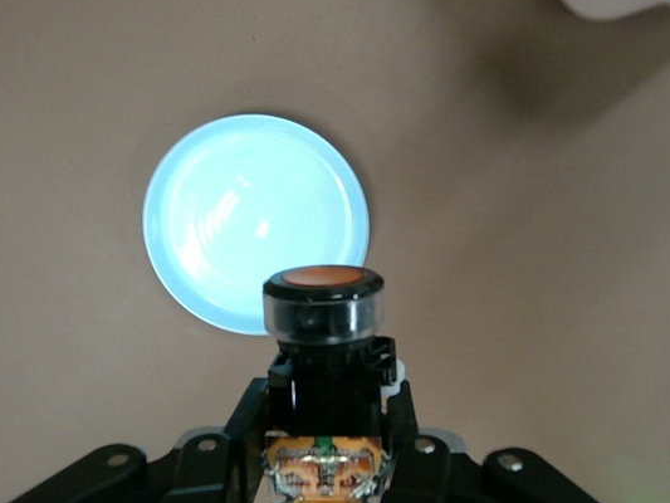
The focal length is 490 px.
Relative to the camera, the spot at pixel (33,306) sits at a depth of 436 mm.
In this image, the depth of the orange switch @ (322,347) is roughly 134 mm.
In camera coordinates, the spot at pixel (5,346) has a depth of 442 mm.
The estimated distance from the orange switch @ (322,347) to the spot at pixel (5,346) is 425 mm.
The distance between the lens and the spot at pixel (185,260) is 423 mm.
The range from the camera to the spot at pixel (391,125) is 412 mm.
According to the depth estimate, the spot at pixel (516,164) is 423 mm from the camera.
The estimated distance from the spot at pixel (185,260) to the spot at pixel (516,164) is 301 mm.
